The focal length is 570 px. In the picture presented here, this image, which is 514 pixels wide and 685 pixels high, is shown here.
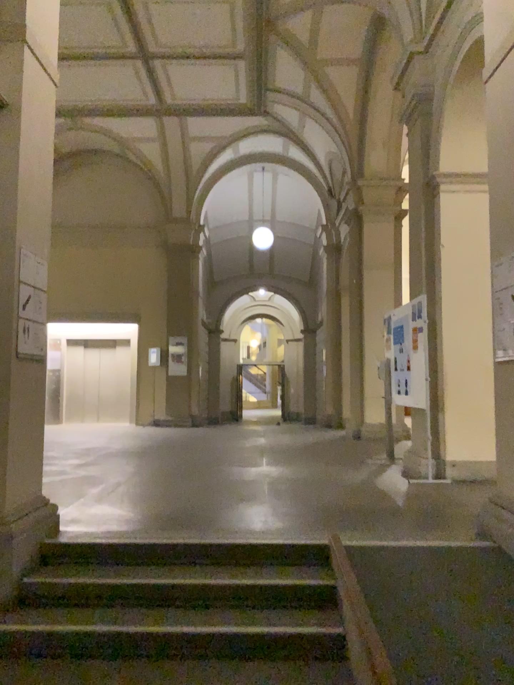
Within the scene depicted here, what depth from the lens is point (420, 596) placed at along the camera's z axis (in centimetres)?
284

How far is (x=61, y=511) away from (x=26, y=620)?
1571mm

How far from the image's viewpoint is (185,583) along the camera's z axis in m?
3.40

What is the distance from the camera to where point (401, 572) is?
3131 mm

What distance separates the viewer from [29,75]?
3.60m

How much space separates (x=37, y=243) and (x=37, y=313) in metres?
0.43

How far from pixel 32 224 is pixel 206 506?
263 centimetres

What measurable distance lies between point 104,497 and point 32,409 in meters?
1.64

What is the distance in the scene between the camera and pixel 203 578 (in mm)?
3457

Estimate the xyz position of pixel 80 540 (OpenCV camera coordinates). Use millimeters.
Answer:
(-1151, 1347, 3748)

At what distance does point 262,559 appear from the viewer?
3594mm

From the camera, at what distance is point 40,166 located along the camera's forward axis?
3605 mm

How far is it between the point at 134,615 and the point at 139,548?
57cm

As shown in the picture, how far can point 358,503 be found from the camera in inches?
193

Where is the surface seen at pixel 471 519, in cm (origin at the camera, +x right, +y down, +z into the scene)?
(148, 127, 394)

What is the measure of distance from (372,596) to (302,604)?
0.56 m

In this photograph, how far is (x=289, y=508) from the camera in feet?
15.5

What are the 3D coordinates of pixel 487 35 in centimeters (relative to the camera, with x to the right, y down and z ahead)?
(156, -203, 386)
